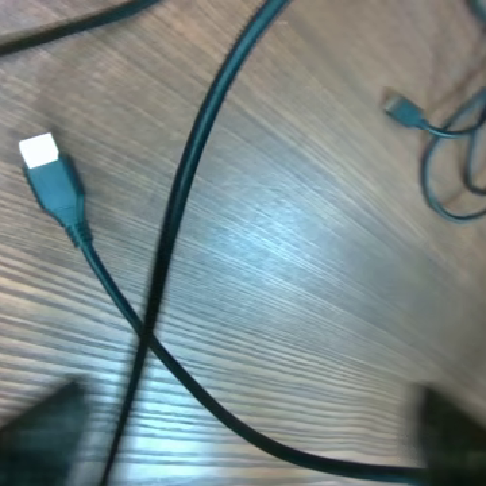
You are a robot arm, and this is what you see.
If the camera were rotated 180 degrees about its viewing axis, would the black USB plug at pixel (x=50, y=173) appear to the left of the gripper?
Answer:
no
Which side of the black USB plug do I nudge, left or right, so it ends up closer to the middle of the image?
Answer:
left
